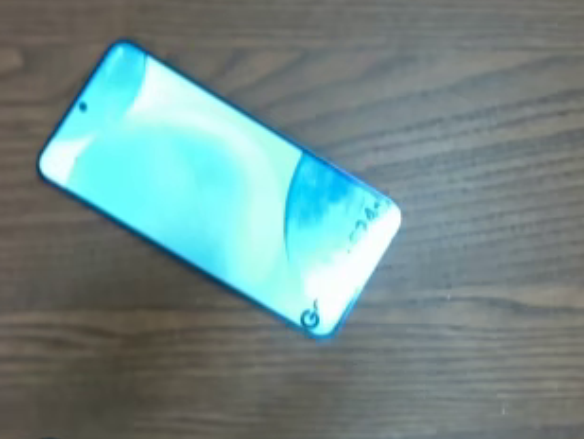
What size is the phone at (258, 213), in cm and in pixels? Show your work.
Physical span ≈ 15.7 cm
Edge pixels: (75, 102), (367, 279)
Span in pixels = √((367 − 75)² + (279 − 102)²) = 341 px
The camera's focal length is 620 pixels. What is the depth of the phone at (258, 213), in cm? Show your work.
Distance = focal length × physical span ÷ span in pixels = 620 × 15.7 ÷ 341 = 28.5 cm
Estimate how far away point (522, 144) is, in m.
0.316
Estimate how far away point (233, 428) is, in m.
0.291
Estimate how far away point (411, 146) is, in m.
0.307
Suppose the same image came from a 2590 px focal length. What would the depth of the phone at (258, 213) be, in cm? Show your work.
Distance = focal length × physical span ÷ span in pixels = 2590 × 15.7 ÷ 341 = 119.2 cm
